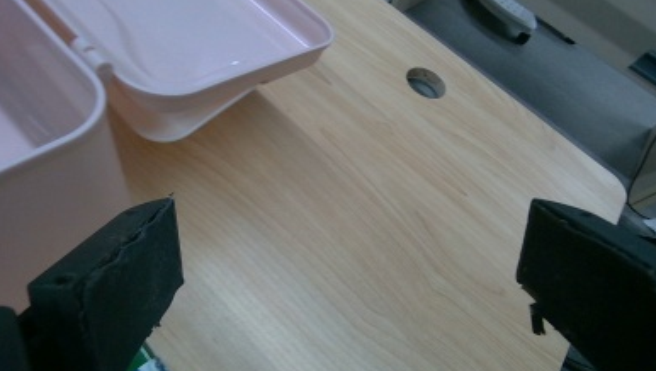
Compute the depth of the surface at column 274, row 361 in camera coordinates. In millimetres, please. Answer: 238 millimetres
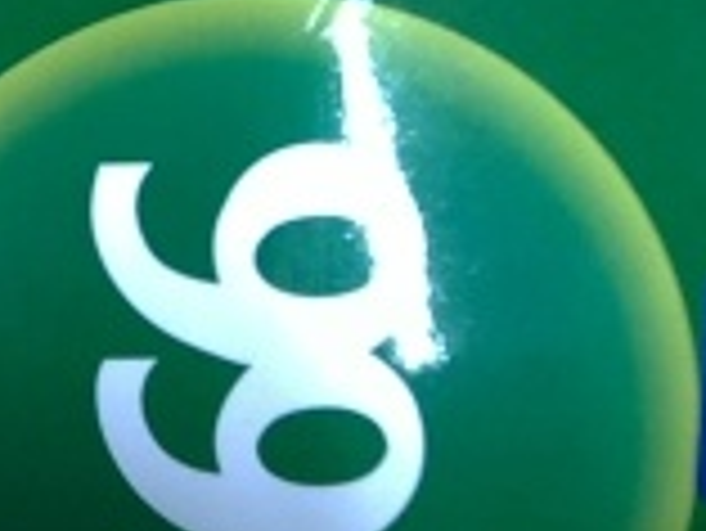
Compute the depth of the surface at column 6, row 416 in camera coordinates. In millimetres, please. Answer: 62 millimetres
